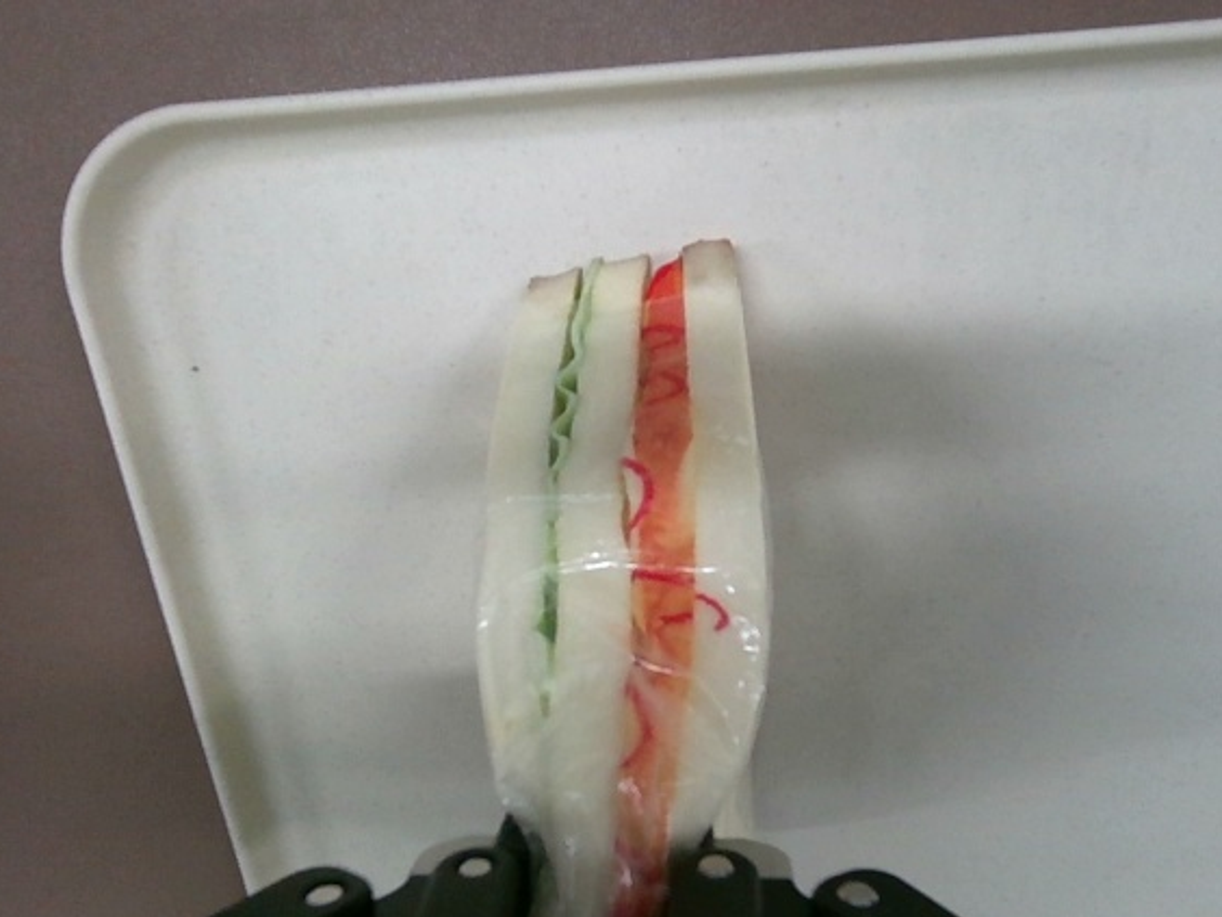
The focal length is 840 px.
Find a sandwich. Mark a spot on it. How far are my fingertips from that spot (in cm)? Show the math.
Where the fingertips would meet: pixel (621, 801), depth ≈ 16.3 cm
Sandwich: pixel (627, 588), depth ≈ 13.6 cm
Ahead = object depth - fingertip depth = 13.6 - 16.3 = -2.7 cm
Right of the fingertips ≈ 0.3 cm
Down from the fingertips ≈ -4.3 cm
Total distance = √(ahead² + right² + down²) = √((-2.7)² + 0.3² + (-4.3)²) = 5.1 cm
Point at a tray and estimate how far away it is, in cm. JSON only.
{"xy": [1025, 432], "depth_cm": 20.1}
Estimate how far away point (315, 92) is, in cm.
17.7
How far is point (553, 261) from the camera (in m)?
0.187
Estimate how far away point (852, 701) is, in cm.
22.3
